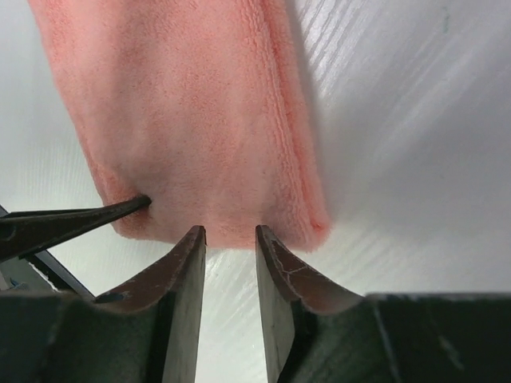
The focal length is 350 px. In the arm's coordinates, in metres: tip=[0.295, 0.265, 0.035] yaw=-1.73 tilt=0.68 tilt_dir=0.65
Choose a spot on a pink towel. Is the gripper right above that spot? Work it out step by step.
Pink towel: pixel (174, 69)
Going straight down, the gripper lands at: (248, 214)
Offset right in the picture ≈ -0.040 m
Offset up in the picture ≈ 0.064 m
Picture right, in the arm's axes = (cos(yaw), sin(yaw)) = (cos(-1.73), sin(-1.73)) = (-0.159, -0.987)
Picture up, in the arm's axes = (-sin(yaw), cos(yaw)) = (0.987, -0.159)
Move = offset right * picture right + offset up * picture up = -0.040 * (-0.159, -0.987) + 0.064 * (0.987, -0.159) = (0.070, 0.029) m
New position = tip + move = (0.295, 0.265) + (0.070, 0.029) = (0.365, 0.294) m
Distance to move = sqrt(0.070^2 + 0.029^2) = 0.076 m
Lined up (within 0.02 m)? 0.076 >= 0.02, so no
